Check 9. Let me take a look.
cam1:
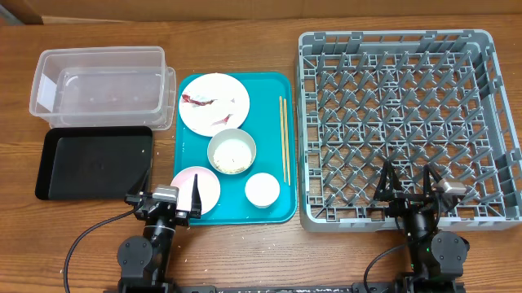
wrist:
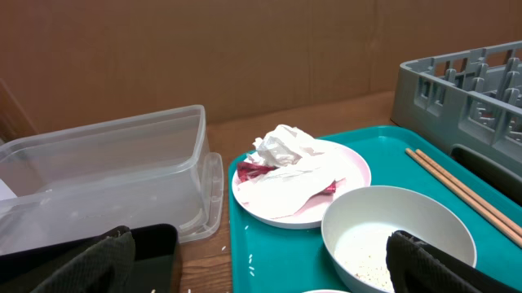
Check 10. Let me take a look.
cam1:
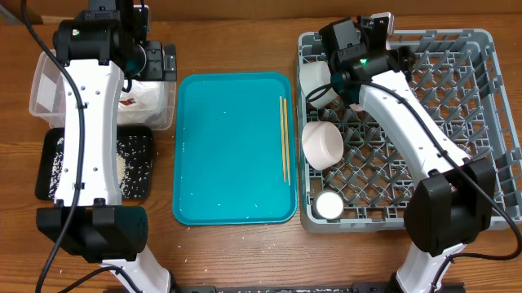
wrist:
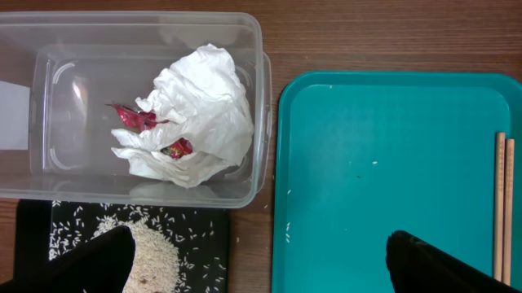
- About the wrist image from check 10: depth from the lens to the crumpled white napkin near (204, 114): 32.0 centimeters
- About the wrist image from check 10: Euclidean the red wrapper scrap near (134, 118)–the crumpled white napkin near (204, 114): 8.4 centimeters
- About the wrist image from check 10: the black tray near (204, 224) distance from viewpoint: 34.7 centimeters
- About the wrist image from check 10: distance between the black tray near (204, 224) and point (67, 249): 19.5 centimeters
